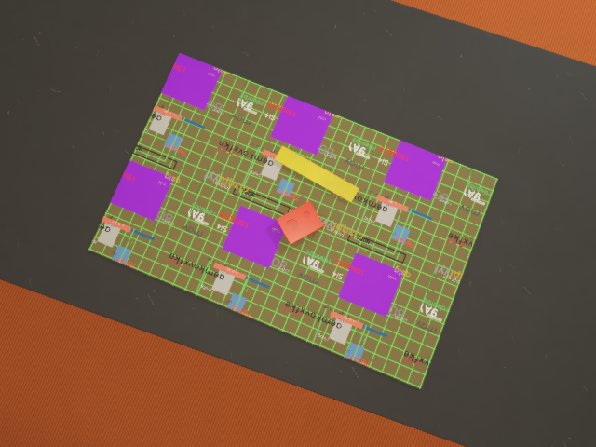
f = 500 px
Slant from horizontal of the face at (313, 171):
0°
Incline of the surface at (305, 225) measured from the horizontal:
0°
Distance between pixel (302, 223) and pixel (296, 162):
0.105 metres
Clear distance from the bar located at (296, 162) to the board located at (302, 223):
0.033 metres
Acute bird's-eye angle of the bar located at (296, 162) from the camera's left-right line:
30°
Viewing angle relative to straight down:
7°
